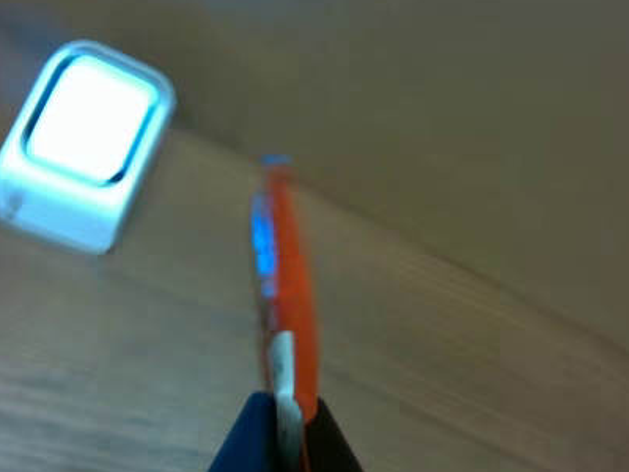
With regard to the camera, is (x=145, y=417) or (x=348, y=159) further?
(x=348, y=159)

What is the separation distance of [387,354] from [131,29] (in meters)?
0.356

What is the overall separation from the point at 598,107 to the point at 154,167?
355 mm

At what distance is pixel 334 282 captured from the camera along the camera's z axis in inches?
18.58

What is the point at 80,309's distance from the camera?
14.52 inches

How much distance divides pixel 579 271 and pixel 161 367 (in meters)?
0.399

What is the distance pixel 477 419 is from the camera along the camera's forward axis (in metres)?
0.467

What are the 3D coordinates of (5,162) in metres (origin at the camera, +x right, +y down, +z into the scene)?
(-0.210, -0.050, 0.336)

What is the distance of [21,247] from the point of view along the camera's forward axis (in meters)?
0.371

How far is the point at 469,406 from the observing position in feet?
1.543

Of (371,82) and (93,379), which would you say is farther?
(371,82)

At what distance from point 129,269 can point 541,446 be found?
406mm

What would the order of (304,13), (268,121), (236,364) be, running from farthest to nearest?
(268,121), (236,364), (304,13)

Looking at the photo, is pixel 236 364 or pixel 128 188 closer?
pixel 128 188

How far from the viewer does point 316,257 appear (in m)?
0.478

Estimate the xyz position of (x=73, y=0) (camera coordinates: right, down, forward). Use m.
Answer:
(-0.199, -0.194, 0.409)

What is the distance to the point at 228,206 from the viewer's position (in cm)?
46.3

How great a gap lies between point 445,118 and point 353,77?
0.080 metres

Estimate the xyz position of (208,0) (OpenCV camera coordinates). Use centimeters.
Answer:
(-8.0, -17.7, 37.9)

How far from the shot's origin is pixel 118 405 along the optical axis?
35.0 cm

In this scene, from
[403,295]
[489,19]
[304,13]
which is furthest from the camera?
[403,295]

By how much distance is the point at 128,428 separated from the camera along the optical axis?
0.346 m

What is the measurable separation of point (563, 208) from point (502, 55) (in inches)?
6.37
